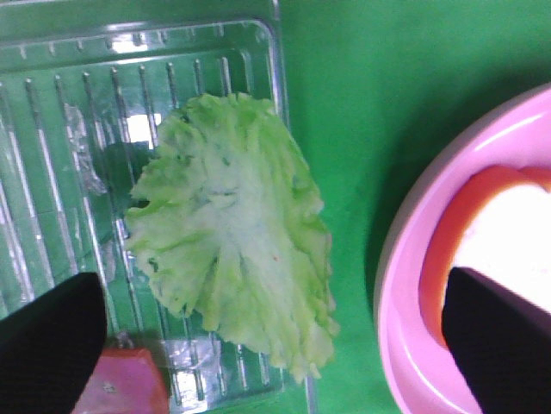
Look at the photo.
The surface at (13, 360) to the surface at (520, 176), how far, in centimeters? 19.8 centimeters
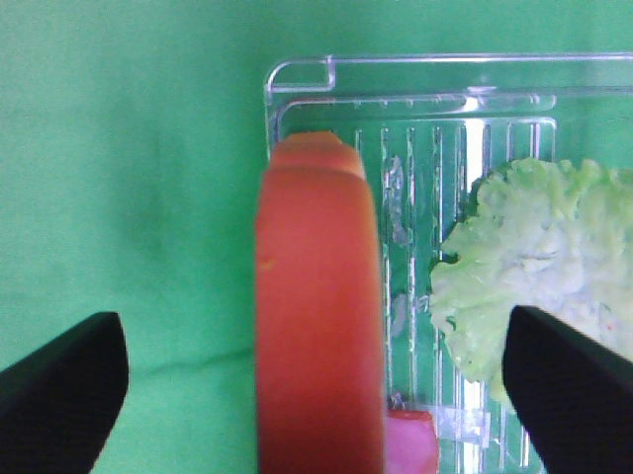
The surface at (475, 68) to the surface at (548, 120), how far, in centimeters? 4.0 centimeters
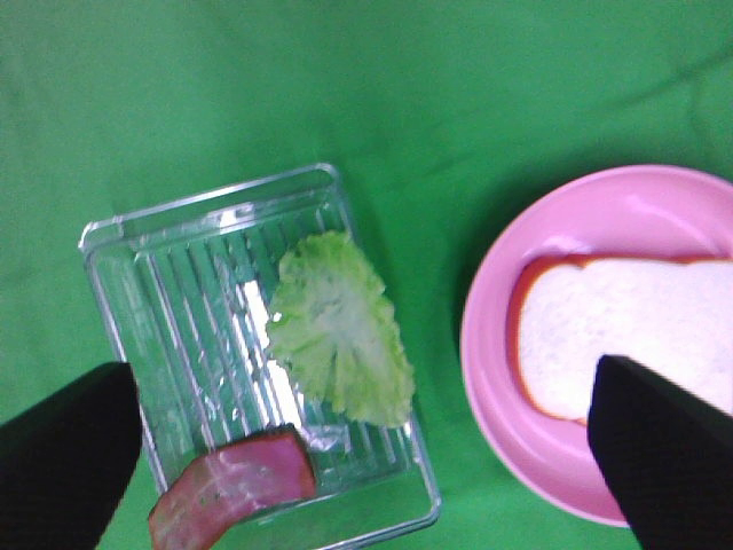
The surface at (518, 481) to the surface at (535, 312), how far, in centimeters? 10.7 centimeters
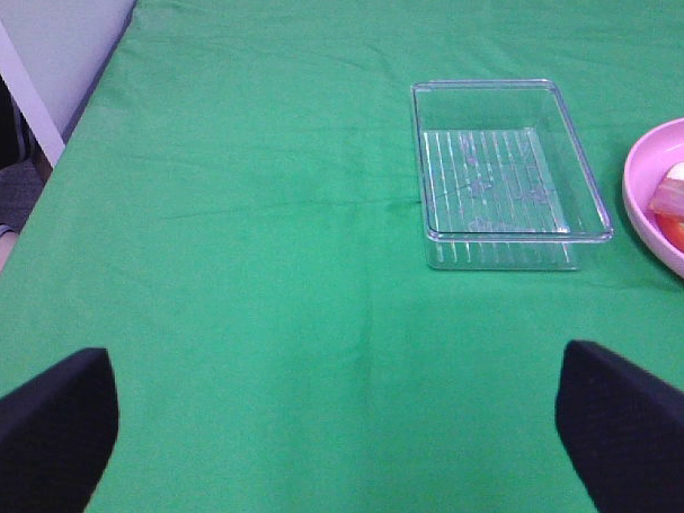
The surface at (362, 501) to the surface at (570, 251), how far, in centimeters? 25.3 centimeters
